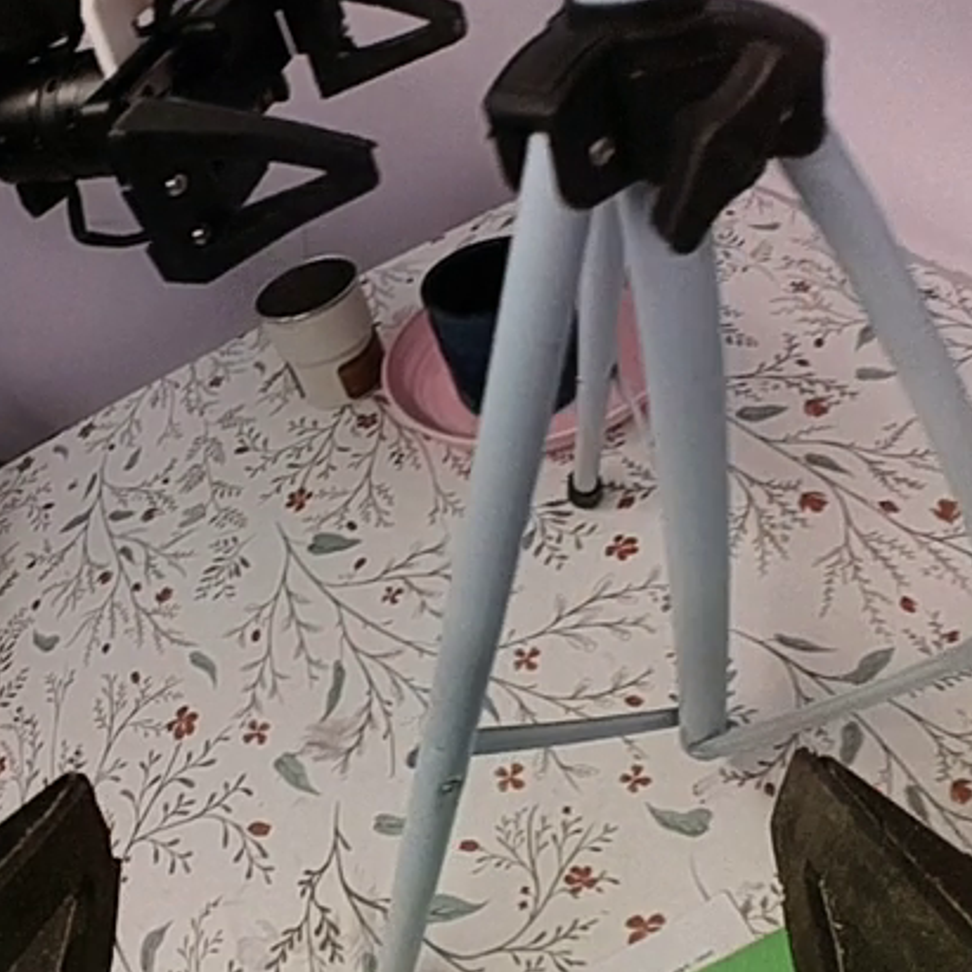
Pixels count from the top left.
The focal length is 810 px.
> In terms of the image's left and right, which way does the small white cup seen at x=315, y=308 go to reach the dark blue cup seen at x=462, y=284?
right
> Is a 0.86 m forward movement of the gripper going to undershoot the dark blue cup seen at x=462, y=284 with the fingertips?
no
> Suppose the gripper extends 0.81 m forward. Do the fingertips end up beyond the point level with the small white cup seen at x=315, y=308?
yes
